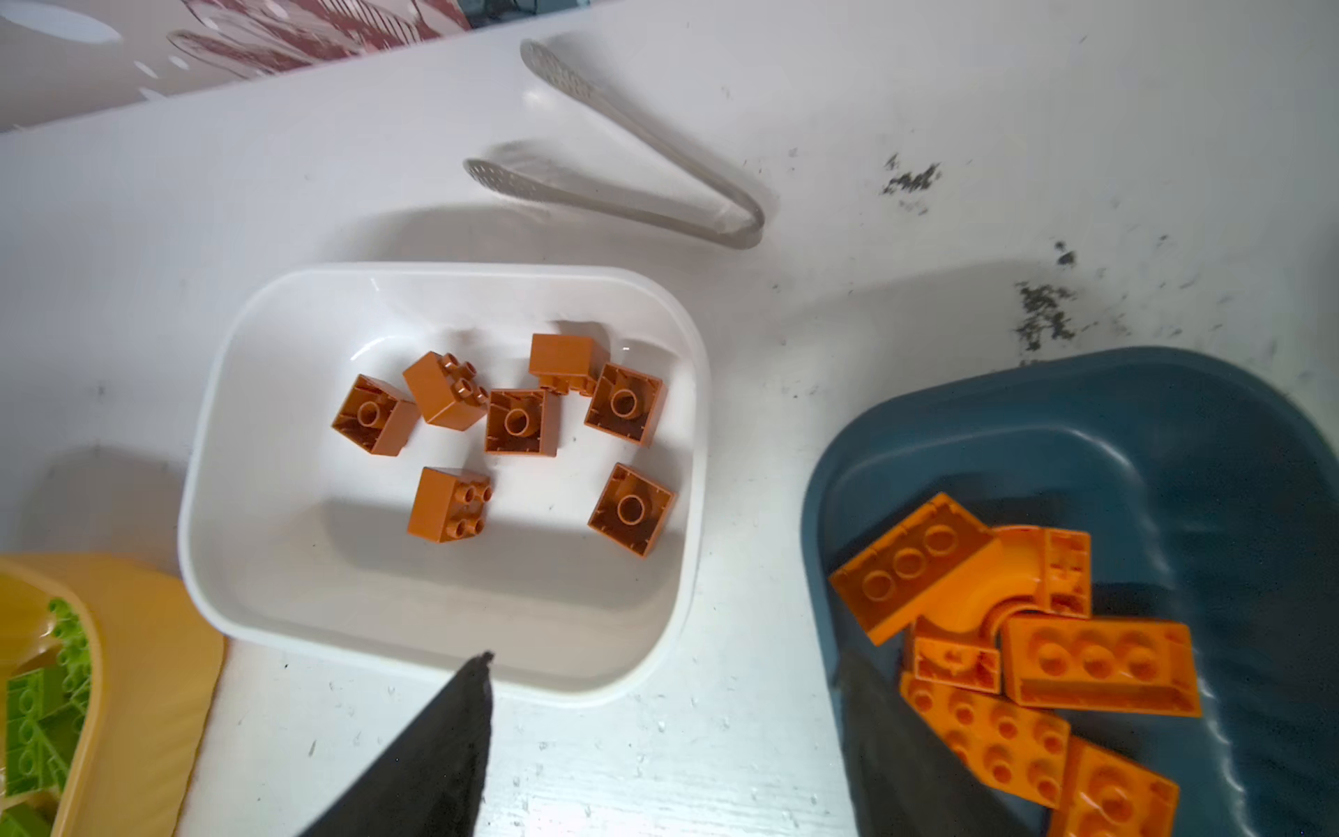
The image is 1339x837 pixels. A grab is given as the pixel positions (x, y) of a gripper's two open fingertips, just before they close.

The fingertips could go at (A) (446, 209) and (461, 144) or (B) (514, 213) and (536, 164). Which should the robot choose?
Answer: B

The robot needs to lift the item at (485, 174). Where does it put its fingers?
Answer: [[520, 211], [530, 164]]

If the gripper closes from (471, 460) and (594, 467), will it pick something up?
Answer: No

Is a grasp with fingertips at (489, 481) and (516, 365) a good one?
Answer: No

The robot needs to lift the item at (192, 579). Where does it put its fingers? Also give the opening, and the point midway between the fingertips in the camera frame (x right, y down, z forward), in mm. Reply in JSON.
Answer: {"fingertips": [[315, 681], [379, 560]], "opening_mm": 61, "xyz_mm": [-156, 96, 228]}

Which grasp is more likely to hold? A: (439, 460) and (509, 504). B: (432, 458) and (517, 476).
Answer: A

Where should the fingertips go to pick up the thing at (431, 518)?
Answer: [[412, 490], [527, 500]]

